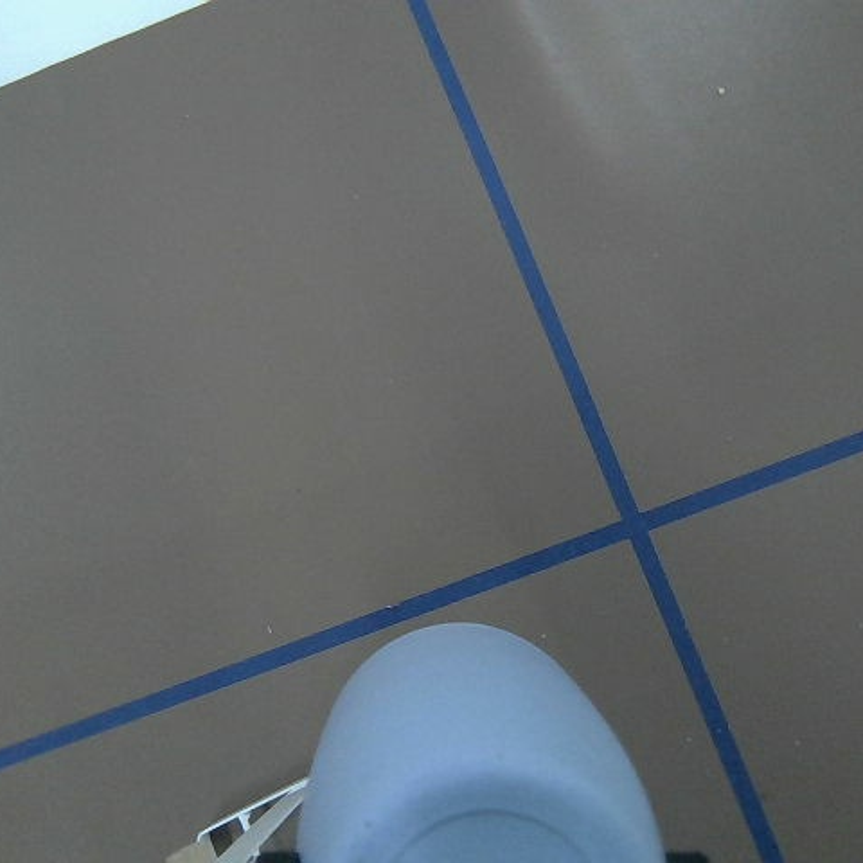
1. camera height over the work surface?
It's 456mm up.
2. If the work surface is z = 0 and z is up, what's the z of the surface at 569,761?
It's 287mm up.
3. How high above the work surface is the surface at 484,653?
It's 262mm up.
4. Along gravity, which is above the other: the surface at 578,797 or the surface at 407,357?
It's the surface at 578,797.
